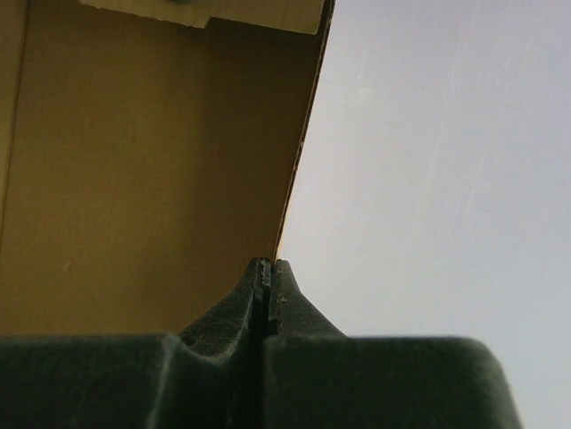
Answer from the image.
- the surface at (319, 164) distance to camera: 61.9 cm
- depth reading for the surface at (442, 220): 58.6 cm
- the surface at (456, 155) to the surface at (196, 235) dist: 48.4 cm
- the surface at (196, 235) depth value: 18.3 cm
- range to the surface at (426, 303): 62.6 cm
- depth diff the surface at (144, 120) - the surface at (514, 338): -42.3 cm
